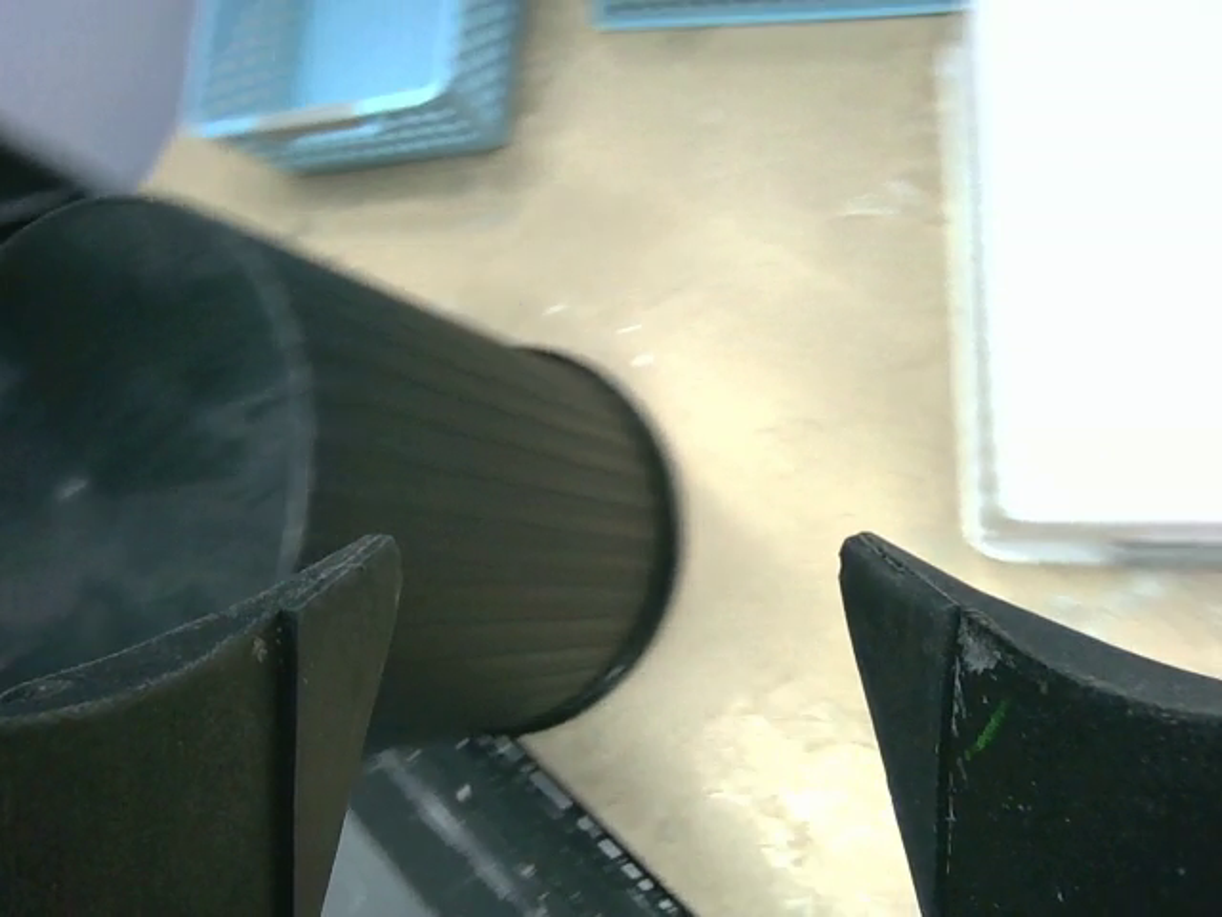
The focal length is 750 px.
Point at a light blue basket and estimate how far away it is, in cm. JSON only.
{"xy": [312, 85], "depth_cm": 58.1}
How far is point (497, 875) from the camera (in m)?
0.441
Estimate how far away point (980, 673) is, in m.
0.092
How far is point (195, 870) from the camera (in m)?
0.080
